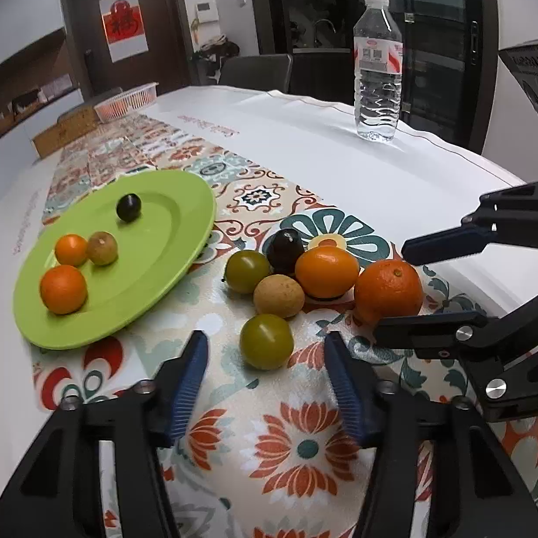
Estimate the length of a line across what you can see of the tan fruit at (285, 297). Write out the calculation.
Real span: about 2.8 cm
Endpoints: (254, 291), (305, 301)
Span in pixels = sqrt((305 - 254)^2 + (301 - 291)^2) = 52 px
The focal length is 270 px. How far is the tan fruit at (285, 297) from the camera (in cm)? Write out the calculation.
Depth = focal length * real span / span in pixels = 270 * 2.8 / 52 = 14.5 cm
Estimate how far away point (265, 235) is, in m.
0.204
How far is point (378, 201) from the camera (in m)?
0.221
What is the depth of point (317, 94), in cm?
191.0
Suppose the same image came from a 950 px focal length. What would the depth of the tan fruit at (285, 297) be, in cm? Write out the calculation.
Depth = focal length * real span / span in pixels = 950 * 2.8 / 52 = 51.2 cm
